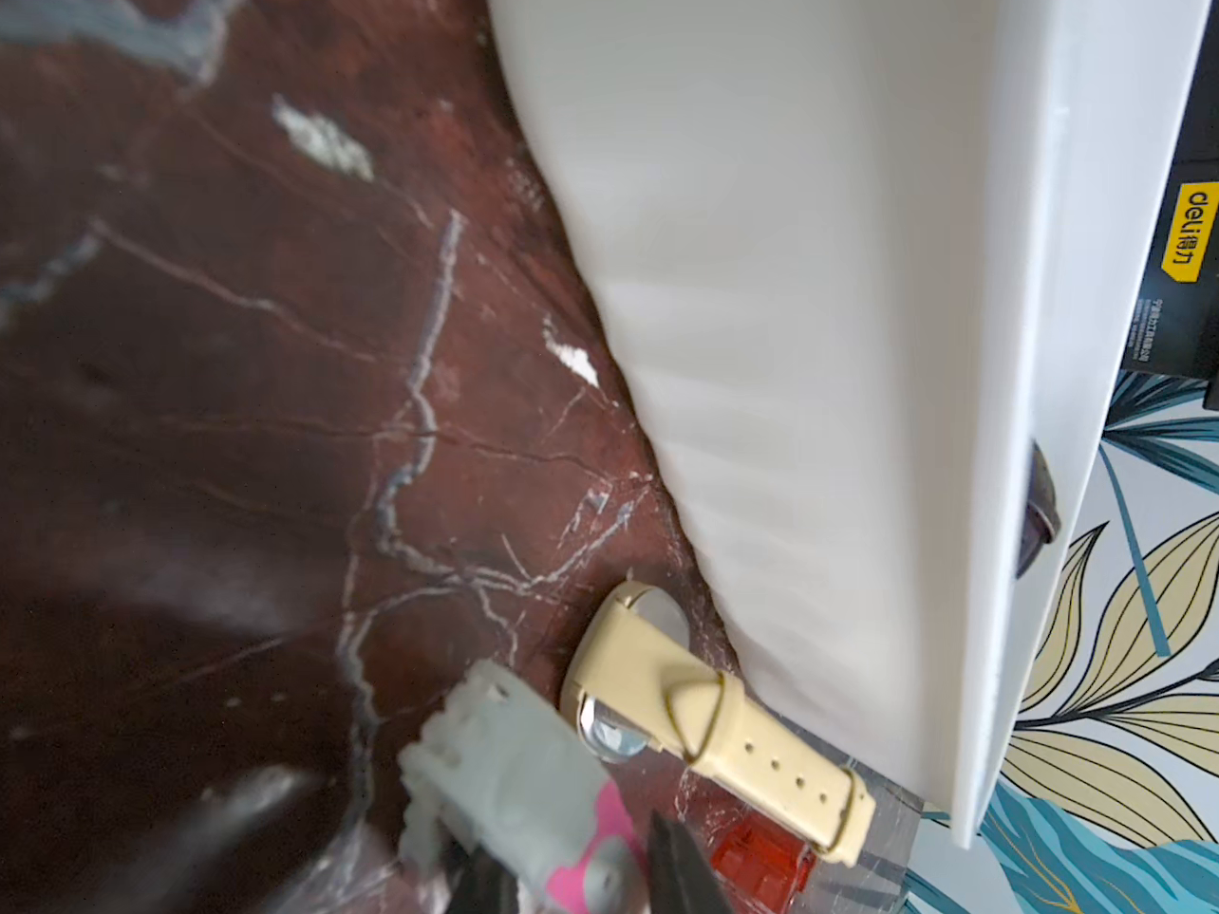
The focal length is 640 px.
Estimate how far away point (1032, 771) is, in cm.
60.5
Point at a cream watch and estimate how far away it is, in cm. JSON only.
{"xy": [677, 706], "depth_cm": 11.8}
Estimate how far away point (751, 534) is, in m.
0.116
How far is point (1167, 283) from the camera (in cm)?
35.1
